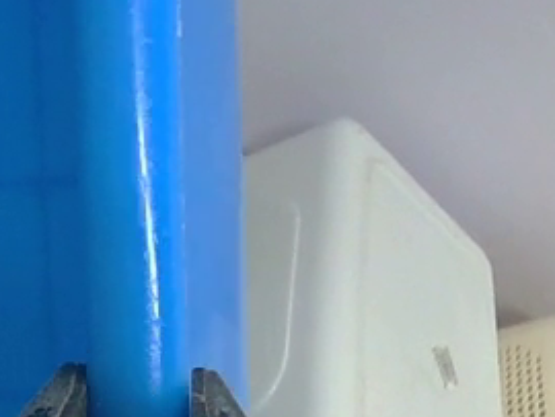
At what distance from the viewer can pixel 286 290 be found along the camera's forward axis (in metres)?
0.607

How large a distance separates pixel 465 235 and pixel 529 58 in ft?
0.628

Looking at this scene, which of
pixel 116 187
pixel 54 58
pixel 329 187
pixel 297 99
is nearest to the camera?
pixel 116 187

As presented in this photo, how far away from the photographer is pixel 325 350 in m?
0.556

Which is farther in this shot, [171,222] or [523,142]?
[523,142]

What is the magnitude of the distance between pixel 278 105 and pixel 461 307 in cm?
24.5

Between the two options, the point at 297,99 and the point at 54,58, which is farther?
the point at 297,99

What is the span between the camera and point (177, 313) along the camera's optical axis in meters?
0.131

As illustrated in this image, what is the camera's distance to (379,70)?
2.325 ft

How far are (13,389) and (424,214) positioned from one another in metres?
0.570

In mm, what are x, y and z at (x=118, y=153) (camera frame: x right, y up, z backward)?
(-26, 9, -132)

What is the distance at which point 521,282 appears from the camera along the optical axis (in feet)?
2.936

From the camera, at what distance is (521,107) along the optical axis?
72.8 centimetres

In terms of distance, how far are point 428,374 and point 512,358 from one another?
0.216 metres

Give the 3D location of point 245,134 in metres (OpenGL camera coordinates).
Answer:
(-0.031, 0.068, -0.768)

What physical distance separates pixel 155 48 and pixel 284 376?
44.3 cm

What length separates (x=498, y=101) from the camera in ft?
2.380

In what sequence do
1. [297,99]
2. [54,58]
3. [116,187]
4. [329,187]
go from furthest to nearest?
[297,99] > [329,187] > [54,58] > [116,187]

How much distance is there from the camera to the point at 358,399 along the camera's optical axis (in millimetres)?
548

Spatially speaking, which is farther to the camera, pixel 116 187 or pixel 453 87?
pixel 453 87

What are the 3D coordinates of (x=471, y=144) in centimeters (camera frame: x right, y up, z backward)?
(17.3, 5.5, -76.1)

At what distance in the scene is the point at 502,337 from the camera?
85.1 cm

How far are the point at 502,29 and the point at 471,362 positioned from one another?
0.910 ft
